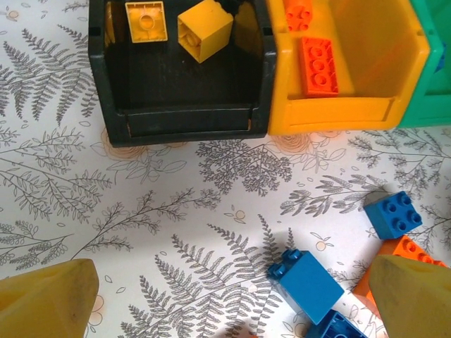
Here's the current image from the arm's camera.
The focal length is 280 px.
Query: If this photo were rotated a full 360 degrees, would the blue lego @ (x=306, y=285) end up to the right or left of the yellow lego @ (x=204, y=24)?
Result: right
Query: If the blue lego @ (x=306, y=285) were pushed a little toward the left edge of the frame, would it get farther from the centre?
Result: no
